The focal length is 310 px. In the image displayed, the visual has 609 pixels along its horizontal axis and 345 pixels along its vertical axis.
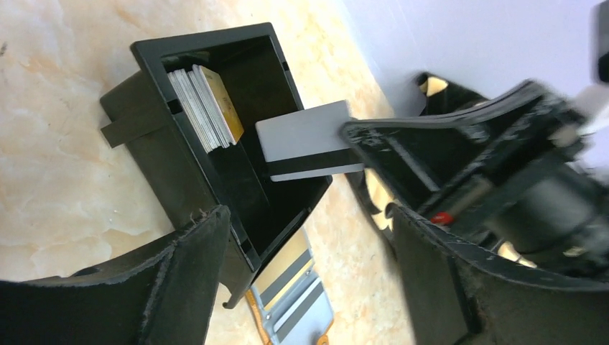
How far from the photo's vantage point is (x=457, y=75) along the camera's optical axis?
23.92 inches

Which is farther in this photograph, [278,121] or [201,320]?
[278,121]

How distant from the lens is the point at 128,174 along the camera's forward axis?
0.212 m

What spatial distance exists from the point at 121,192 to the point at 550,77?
27.37 inches

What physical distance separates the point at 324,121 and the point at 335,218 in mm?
218

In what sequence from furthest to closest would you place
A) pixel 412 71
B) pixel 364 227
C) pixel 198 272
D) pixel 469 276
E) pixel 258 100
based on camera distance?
1. pixel 412 71
2. pixel 364 227
3. pixel 258 100
4. pixel 198 272
5. pixel 469 276

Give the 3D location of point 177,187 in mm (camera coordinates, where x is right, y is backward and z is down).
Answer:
(-86, -200, 10)

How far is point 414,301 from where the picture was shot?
0.119m

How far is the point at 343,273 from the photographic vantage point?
1.379 ft

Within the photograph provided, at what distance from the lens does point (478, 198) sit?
0.168 m

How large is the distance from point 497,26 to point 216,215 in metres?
0.577

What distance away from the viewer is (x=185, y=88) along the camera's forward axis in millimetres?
185

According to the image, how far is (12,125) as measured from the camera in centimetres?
16.7

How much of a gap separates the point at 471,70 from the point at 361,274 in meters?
0.437

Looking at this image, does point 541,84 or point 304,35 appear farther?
point 304,35

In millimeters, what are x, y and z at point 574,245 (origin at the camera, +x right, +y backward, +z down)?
(139, -161, 38)

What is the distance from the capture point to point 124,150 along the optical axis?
212 millimetres
